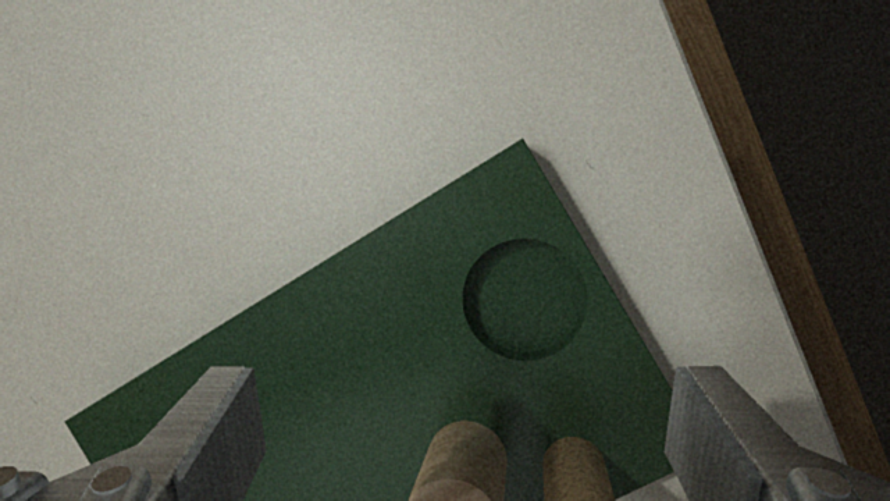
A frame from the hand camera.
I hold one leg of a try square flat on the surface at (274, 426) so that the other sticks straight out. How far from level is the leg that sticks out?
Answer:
90 degrees
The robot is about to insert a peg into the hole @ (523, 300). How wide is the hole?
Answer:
1.7 in
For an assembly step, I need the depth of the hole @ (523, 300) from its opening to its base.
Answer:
0.4 in
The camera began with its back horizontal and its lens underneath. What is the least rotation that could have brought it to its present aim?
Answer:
10 degrees
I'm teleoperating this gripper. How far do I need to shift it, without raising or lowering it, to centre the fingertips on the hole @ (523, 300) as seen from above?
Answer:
0.4 in
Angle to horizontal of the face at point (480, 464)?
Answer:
90 degrees
